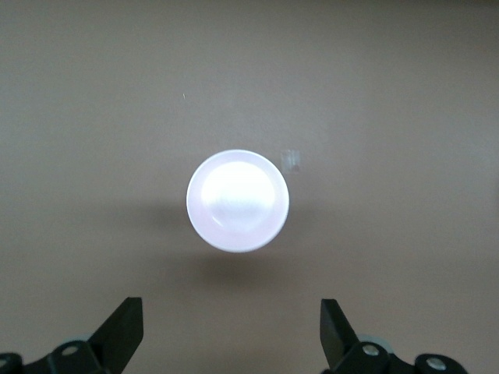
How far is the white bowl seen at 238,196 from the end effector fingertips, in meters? about 0.234 m
